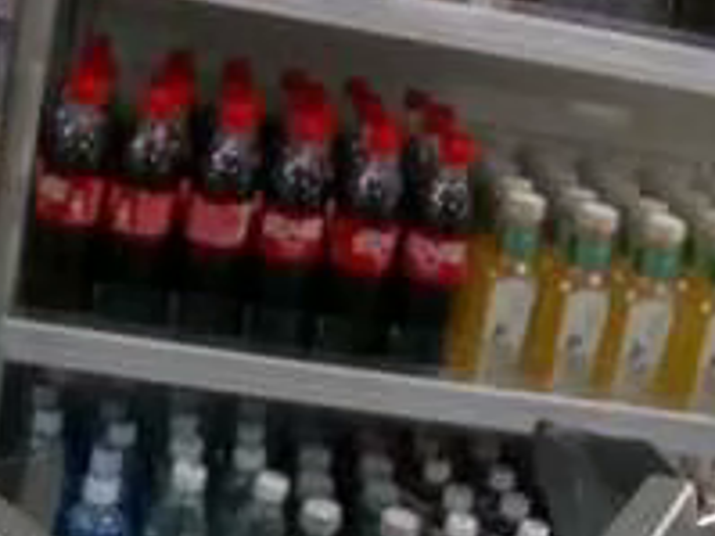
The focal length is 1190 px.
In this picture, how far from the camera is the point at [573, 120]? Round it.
149 centimeters
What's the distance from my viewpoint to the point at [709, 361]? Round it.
121 centimeters
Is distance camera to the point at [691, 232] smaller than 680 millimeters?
No
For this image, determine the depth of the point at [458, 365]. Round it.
119 centimeters
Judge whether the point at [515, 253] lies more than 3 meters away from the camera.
No
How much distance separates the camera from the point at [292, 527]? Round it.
122 centimeters
